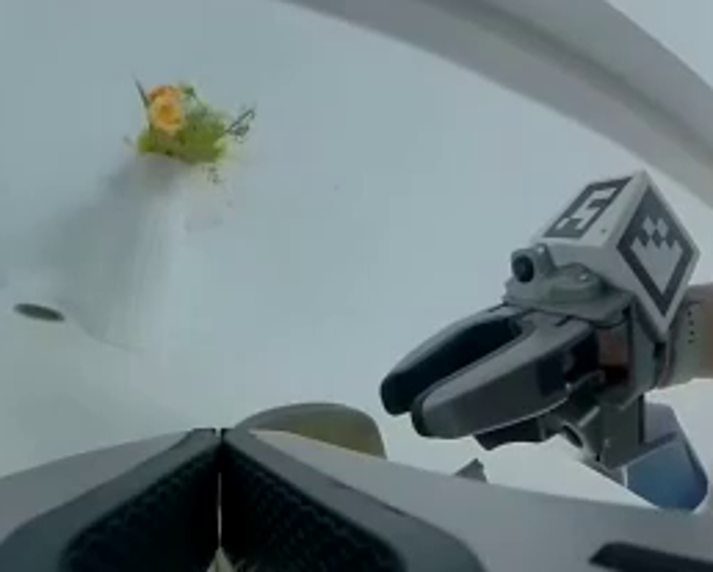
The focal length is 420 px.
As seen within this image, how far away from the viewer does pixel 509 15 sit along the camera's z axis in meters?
0.765

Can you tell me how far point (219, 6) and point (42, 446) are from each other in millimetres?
659

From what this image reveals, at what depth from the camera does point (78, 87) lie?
1.590ft

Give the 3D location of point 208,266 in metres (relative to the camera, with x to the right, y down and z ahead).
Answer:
(-0.217, -0.026, 0.594)

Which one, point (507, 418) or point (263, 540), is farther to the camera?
point (507, 418)

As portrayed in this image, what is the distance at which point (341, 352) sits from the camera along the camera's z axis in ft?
2.257

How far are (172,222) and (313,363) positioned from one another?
0.328 metres

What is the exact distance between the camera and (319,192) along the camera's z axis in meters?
0.647

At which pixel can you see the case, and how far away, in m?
(313, 424), 0.241 m

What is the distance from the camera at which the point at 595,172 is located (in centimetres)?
87.2

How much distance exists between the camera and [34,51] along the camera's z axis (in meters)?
0.447

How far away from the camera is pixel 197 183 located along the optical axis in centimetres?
47.9

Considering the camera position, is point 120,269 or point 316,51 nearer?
point 120,269

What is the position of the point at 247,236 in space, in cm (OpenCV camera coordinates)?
(-16.1, -7.4, 61.1)

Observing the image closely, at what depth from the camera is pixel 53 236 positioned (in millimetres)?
498

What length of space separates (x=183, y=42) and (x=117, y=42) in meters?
0.108

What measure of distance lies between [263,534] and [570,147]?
36.99 inches

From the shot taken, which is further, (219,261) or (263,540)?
(219,261)
